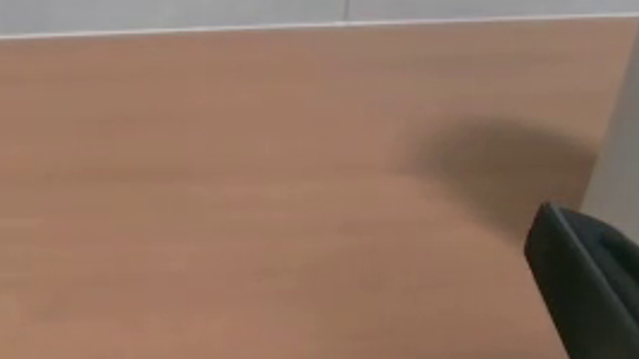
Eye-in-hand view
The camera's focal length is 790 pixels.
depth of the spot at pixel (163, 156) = 64.7 cm
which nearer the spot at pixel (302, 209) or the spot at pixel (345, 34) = The spot at pixel (302, 209)
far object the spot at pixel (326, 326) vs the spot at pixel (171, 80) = The spot at pixel (171, 80)
